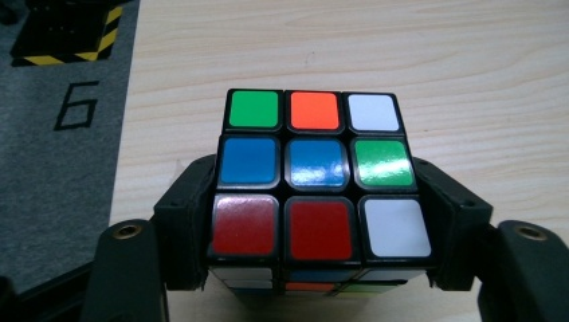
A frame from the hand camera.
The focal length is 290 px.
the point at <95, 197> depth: 0.810 meters
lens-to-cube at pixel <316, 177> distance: 0.073 meters
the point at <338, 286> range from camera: 0.083 meters
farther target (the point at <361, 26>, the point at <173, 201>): the point at <361, 26>
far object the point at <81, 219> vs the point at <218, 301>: the point at <81, 219>
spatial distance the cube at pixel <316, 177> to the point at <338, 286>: 0.034 meters
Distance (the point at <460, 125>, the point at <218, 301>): 0.154 meters
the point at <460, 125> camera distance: 0.163 meters
